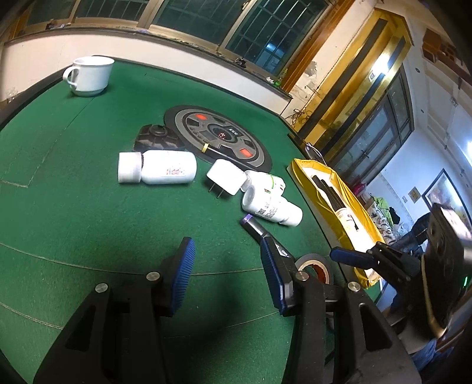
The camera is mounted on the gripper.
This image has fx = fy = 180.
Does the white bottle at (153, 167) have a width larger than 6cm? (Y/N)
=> N
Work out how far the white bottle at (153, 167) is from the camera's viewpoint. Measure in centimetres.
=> Approximately 16.0cm
